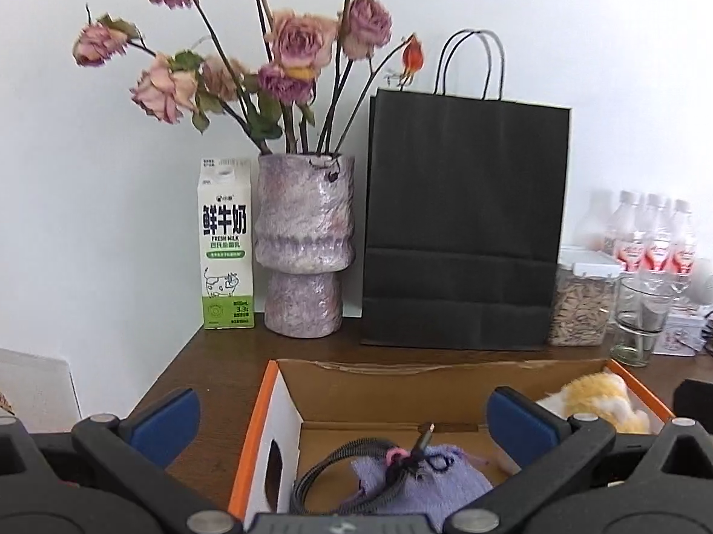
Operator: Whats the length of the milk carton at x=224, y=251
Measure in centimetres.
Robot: Around 23.6 cm, longest side.
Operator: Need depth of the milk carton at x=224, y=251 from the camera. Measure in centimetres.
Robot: It's roughly 59.0 cm from the lens.
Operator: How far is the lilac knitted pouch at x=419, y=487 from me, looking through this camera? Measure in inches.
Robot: That's 11.1 in.
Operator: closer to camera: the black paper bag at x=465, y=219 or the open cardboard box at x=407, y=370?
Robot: That's the open cardboard box.
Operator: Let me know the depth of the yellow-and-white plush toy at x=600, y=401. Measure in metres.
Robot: Looks like 0.281 m.
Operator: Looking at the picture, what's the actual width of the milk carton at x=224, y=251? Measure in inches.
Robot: Probably around 2.8 in.
